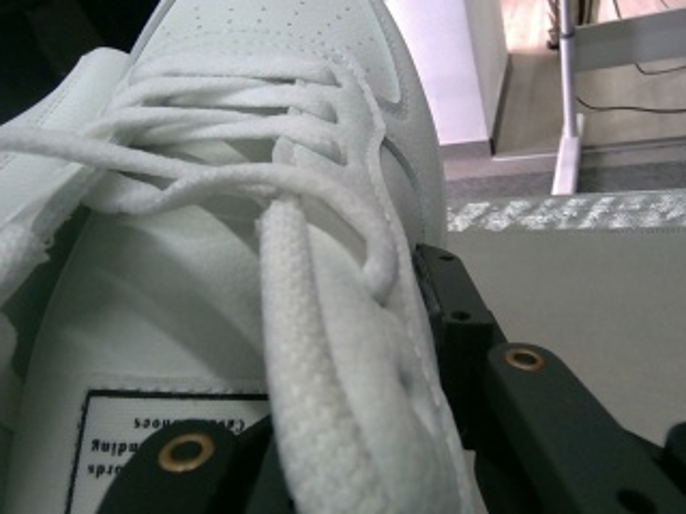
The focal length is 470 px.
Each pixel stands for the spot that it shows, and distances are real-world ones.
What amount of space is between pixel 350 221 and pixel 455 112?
5.642 feet

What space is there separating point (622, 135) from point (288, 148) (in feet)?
5.958

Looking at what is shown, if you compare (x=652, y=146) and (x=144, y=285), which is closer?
(x=144, y=285)

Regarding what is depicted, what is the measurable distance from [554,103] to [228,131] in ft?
6.599

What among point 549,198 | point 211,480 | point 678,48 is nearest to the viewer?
point 211,480

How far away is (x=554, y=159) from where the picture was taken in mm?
1563

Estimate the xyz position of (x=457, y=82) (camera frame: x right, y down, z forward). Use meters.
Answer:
(0.399, -0.606, 1.595)

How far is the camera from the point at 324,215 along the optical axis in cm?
8.6

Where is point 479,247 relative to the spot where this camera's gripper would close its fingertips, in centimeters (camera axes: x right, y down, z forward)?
(6.3, -1.2, 14.8)

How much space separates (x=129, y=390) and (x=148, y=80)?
77 mm

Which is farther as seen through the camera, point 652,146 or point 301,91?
point 652,146

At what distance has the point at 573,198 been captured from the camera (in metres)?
0.255

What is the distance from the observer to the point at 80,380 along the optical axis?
0.320 feet

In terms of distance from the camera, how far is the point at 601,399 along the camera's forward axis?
0.183 meters

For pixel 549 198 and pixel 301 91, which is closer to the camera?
pixel 301 91

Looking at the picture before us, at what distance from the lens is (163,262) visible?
0.098 m

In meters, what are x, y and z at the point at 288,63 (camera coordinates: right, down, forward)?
(-0.014, -0.051, 0.123)

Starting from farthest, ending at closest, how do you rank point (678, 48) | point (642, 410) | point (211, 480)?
point (678, 48) > point (642, 410) > point (211, 480)

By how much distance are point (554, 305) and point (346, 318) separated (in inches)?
7.14

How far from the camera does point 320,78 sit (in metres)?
0.124

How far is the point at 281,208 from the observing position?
8.3cm

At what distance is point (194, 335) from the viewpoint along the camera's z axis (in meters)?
0.098

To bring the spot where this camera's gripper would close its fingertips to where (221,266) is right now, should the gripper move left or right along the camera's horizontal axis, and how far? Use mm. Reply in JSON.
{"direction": "left", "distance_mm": 38}

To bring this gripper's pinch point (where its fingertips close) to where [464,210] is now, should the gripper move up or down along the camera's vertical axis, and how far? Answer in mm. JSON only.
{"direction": "up", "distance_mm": 34}

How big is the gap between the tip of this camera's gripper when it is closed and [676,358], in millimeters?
143

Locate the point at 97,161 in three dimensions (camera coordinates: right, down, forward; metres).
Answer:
(-0.047, -0.018, 0.090)

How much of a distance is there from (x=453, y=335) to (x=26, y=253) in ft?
0.249
